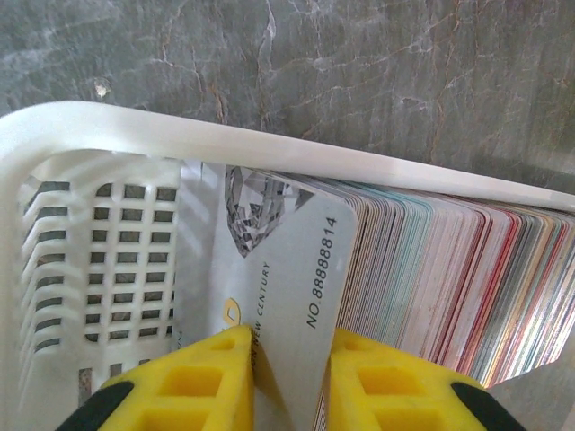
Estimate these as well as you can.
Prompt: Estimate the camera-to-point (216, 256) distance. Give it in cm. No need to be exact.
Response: 10 centimetres

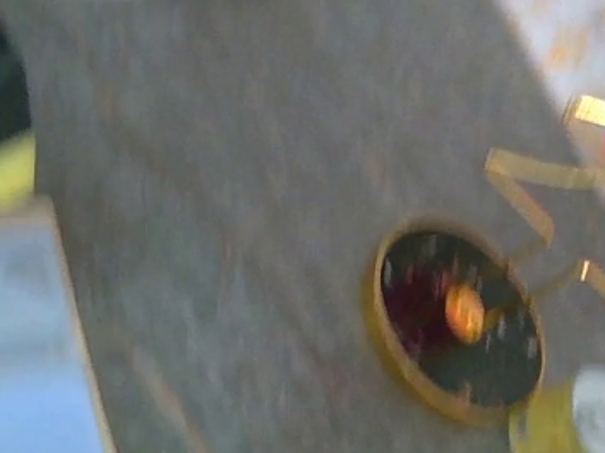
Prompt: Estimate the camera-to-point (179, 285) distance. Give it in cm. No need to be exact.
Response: 40 centimetres

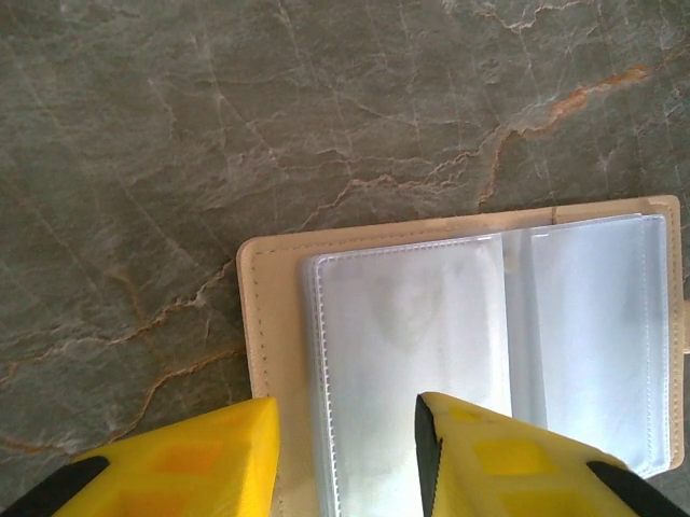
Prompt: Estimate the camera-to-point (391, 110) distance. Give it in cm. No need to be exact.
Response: 12 centimetres

